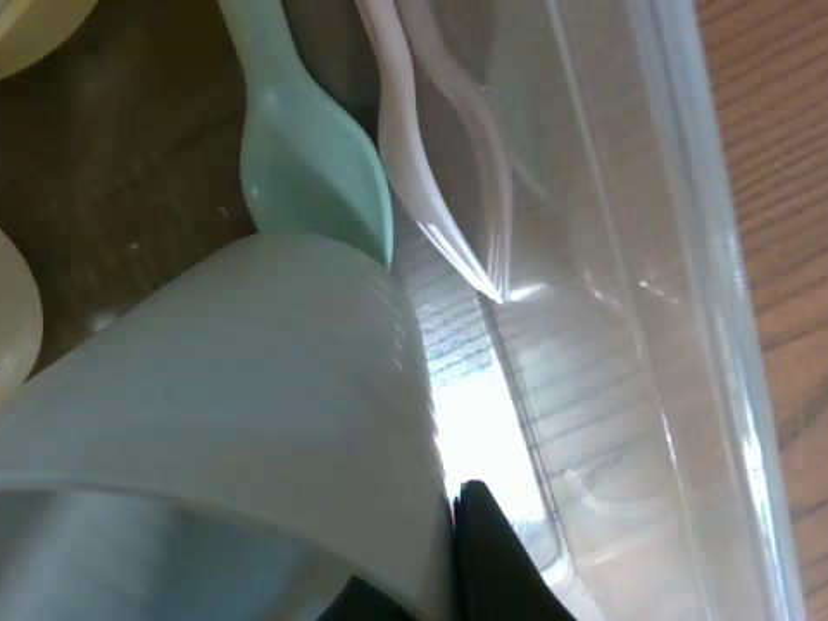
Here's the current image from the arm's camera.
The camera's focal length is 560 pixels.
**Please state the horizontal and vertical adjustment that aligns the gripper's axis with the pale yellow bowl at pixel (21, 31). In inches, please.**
3.1 to the left, 2.9 up

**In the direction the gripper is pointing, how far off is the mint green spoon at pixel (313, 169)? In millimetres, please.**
63

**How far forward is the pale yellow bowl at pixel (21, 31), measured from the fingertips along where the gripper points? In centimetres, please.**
4.8

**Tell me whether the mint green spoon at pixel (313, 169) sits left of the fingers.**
Yes.

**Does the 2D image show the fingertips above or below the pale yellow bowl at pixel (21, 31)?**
Below.

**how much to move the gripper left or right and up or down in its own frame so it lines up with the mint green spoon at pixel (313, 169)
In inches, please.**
1.1 to the left, 1.7 up

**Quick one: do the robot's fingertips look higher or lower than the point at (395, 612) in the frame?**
Higher.

